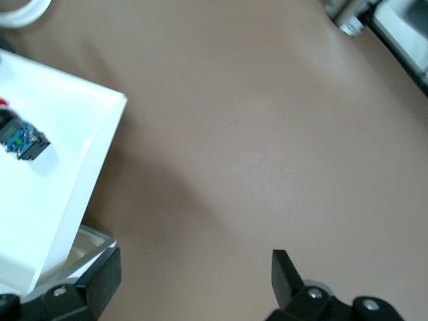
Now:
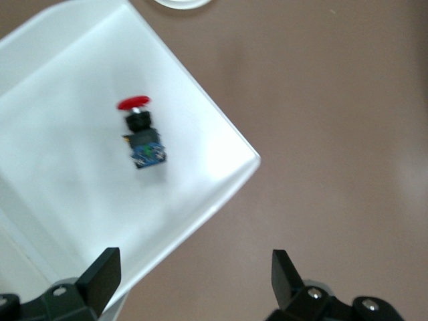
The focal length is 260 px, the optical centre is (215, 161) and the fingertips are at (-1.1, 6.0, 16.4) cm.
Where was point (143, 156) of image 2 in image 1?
[18, 146]
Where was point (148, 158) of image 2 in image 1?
[22, 146]
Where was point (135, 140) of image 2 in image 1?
[3, 136]
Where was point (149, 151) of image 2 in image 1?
[20, 139]
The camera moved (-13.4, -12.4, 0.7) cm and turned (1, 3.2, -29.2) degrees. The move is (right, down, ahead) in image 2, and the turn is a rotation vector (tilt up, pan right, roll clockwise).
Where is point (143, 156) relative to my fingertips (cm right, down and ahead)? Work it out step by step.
Same point in image 1: (18, 146)
Lens distortion: small
Corrected for the turn = (18, 146) rotated by (-1, -3.2, 29.2) degrees = (29, 48)
Shift in x = 29 - 143 = -114 px
Pixels from centre = 29 - 215 = -186 px
Depth = (focal length × move right - pixels from centre × move ahead) / shift = (260 × (-13.4) - (-186) × 0.7) / (-114) = (-3484 - (-130.2)) / (-114) = -3353.8 / (-114) = 29.4 cm
Right of the camera = (x - centre x) × depth / focal length = (143 - 215) × 29.4 / 260 = -8.1 cm
Down from the camera = (y - centre y) × depth / focal length = (156 - 161) × 29.4 / 260 = -0.6 cm
Offset = (right, down, depth) - fingertips = (-8.1, -0.6, 29.4) - (-1.1, 6.0, 16.4) = (-7.0, -6.6, 13.0) cm
Between the fingers? no
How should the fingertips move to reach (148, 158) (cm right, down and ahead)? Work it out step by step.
Same point in image 1: (22, 146)
Lens distortion: small
Corrected for the turn = (22, 146) rotated by (-1, -3.2, 29.2) degrees = (32, 50)
Shift in x = 32 - 148 = -116 px
Pixels from centre = 32 - 215 = -183 px
Depth = (focal length × move right - pixels from centre × move ahead) / shift = (260 × (-13.4) - (-183) × 0.7) / (-116) = (-3484 - (-128.1)) / (-116) = -3355.9 / (-116) = 28.9 cm
Right of the camera = (x - centre x) × depth / focal length = (148 - 215) × 28.9 / 260 = -7.4 cm
Down from the camera = (y - centre y) × depth / focal length = (158 - 161) × 28.9 / 260 = -0.3 cm
Offset = (right, down, depth) - fingertips = (-7.4, -0.3, 28.9) - (-1.1, 6.0, 16.4) = (-6.3, -6.3, 12.5) cm
Between the fingers? no
